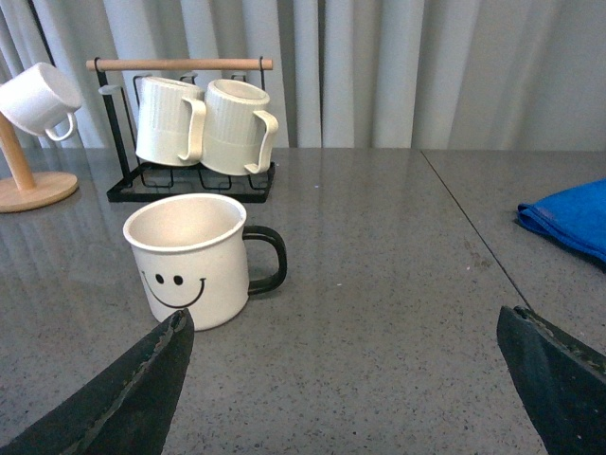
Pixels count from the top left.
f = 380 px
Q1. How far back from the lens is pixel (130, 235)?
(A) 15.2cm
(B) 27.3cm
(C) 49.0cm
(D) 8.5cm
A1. (B) 27.3cm

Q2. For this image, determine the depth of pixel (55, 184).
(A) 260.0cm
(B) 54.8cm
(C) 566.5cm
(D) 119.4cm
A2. (B) 54.8cm

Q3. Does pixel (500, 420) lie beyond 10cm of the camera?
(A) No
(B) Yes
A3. (B) Yes

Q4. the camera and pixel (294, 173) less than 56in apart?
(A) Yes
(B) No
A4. (A) Yes

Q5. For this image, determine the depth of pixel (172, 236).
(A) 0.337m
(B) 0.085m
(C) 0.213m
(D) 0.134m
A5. (A) 0.337m

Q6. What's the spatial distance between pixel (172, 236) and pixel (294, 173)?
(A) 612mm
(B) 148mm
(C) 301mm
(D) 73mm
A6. (C) 301mm

